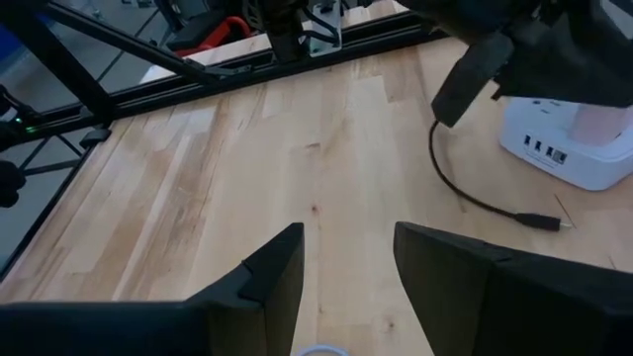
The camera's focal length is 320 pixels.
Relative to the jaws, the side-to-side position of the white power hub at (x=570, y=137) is 197 millimetres to the right.
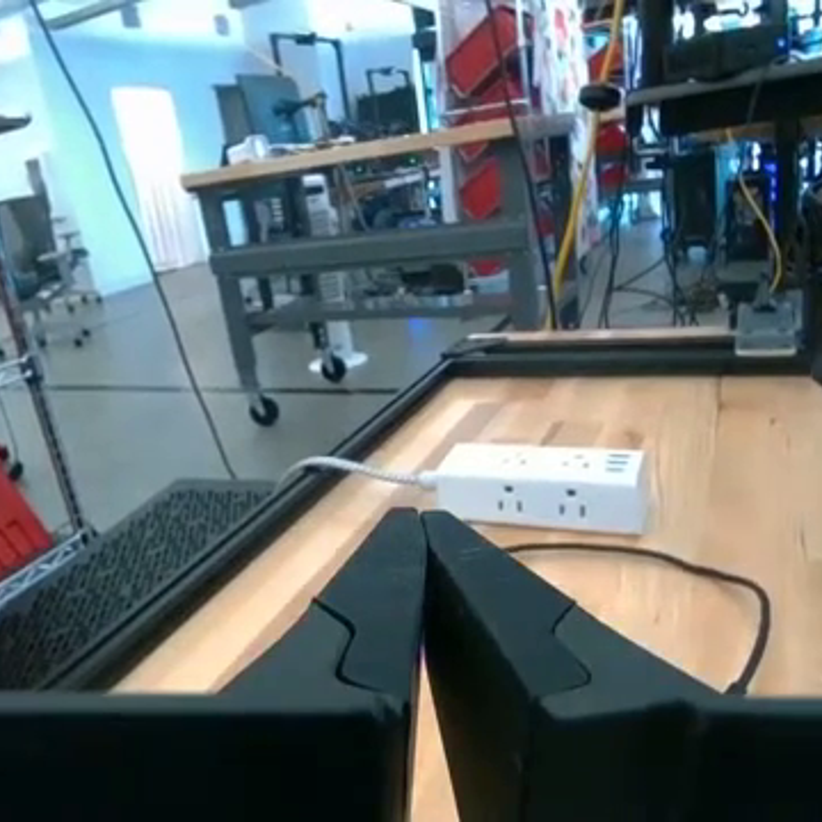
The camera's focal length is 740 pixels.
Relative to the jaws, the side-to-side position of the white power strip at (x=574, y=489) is 122 millimetres to the right.
